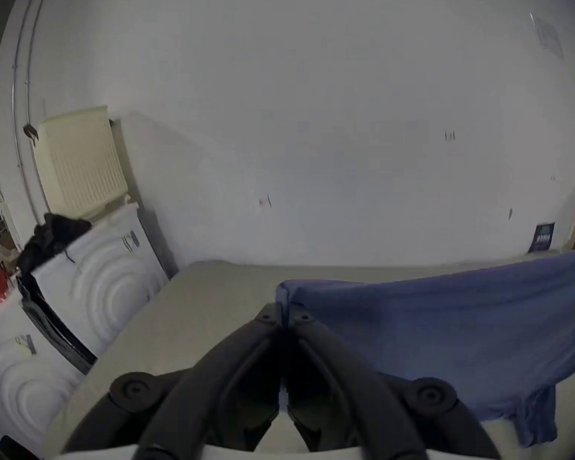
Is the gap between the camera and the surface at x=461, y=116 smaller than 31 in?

Yes

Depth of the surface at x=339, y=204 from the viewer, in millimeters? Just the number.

694

